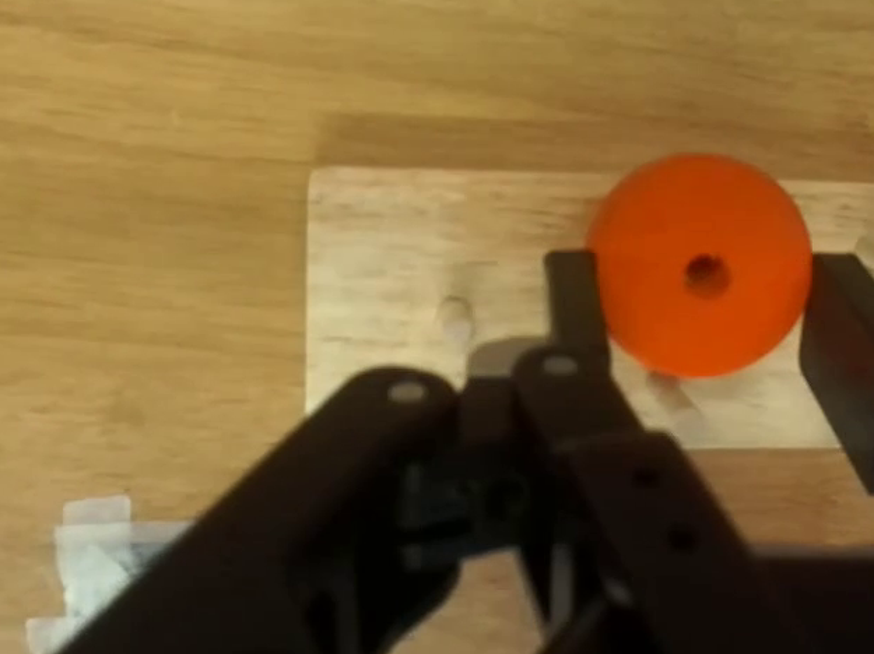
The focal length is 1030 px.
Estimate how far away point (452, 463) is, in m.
0.116
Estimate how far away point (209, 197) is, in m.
0.192
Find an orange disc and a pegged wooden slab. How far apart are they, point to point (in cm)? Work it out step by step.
Orange disc: at (699, 234), depth ≈ 16.3 cm
Pegged wooden slab: at (427, 236), depth ≈ 18.6 cm
Offset in the image plane ≈ 4.5 cm
Depth offset = 18.6 − 16.3 = 2.3 cm
Total distance = √(offset in the image plane² + depth offset²) = √(4.5² + 2.3²) = 5.1 cm
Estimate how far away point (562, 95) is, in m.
0.198
